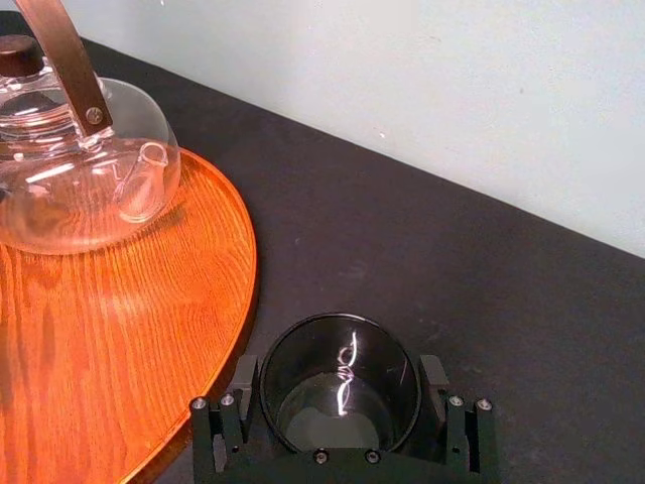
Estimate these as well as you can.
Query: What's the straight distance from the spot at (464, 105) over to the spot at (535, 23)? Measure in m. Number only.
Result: 0.069
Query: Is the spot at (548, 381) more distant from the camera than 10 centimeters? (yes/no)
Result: yes
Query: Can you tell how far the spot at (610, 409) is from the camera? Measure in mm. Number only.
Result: 208
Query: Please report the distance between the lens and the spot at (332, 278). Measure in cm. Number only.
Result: 26.7
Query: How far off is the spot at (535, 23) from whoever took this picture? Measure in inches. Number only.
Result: 9.6
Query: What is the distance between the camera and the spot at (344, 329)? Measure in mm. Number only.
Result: 185
